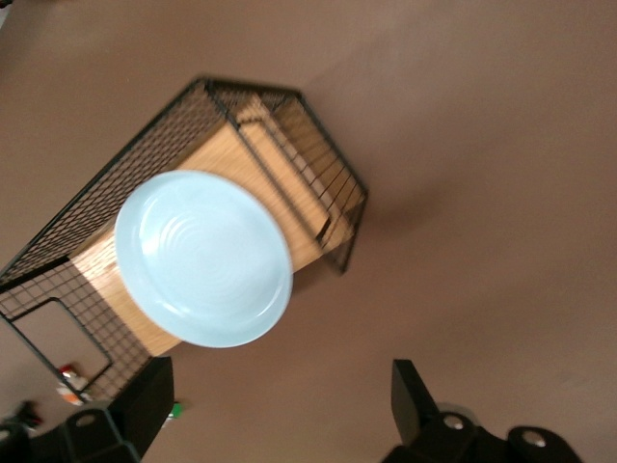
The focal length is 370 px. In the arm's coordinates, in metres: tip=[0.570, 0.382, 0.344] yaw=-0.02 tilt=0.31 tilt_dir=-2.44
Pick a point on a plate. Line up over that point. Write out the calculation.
Plate: at (204, 260)
Where the gripper would land: (345, 235)
Error right in the picture ≈ -0.130 m
Error up in the picture ≈ -0.028 m
Picture right, in the arm's axes = (cos(yaw), sin(yaw)) = (cos(-0.02), sin(-0.02)) = (1.000, -0.020)
Picture up, in the arm's axes = (-sin(yaw), cos(yaw)) = (0.020, 1.000)
Move = error right · picture right + error up · picture up = -0.130 · (1.000, -0.020) + (-0.028) · (0.020, 1.000) = (-0.131, -0.025) m
New position = tip + move = (0.570, 0.382) + (-0.131, -0.025) = (0.439, 0.357) m
Distance to move = √((-0.131)² + (-0.025)²) = 0.133 m
Lined up to begin with (within 0.02 m)? 0.133 ≥ 0.02, so no
